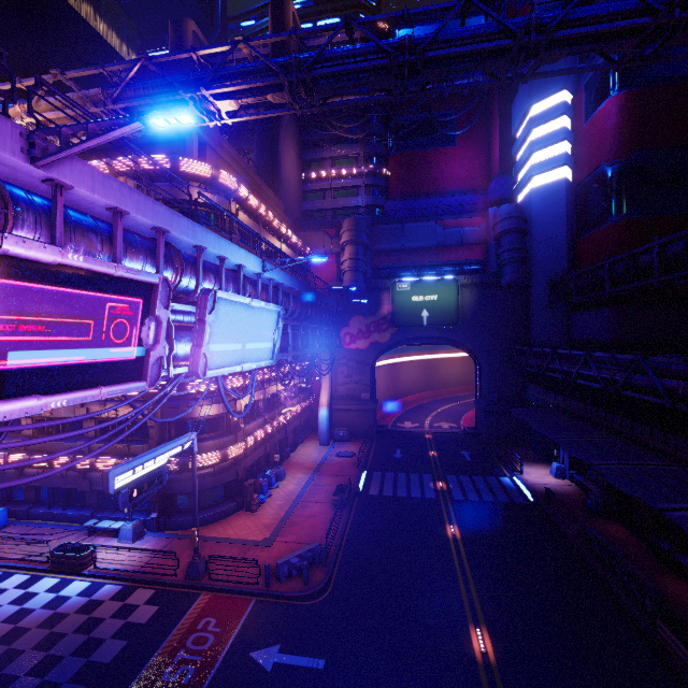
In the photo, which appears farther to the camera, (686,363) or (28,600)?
(28,600)

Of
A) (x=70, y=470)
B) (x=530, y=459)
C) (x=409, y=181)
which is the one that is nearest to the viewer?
(x=70, y=470)

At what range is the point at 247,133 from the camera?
53250 millimetres

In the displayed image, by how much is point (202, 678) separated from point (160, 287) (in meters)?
13.8

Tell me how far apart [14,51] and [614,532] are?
369ft

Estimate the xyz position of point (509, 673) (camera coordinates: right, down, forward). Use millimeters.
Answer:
(5850, 11681, 12195)

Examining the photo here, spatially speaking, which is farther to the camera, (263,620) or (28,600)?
(28,600)

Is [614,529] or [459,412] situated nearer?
[614,529]

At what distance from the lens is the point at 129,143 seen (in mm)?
8891

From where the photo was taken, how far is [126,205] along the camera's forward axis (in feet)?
28.1

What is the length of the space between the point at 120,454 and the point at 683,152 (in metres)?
47.0

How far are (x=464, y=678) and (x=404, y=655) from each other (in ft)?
7.08

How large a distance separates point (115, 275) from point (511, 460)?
34671 millimetres

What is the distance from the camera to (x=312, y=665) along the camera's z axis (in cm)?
1264

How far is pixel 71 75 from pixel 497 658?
3255 centimetres

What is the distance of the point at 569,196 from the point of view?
34.3m

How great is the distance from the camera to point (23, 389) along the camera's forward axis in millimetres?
6277

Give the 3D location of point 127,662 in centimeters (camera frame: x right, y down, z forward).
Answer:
(-814, 1198, 1293)

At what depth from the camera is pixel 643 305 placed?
88.3ft

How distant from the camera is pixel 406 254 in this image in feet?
138

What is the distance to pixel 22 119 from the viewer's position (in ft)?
59.4

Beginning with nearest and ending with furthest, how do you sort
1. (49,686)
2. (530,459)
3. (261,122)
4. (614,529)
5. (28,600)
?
(49,686)
(28,600)
(614,529)
(530,459)
(261,122)

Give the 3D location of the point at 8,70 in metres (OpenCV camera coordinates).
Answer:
(-6.03, -4.91, 6.18)
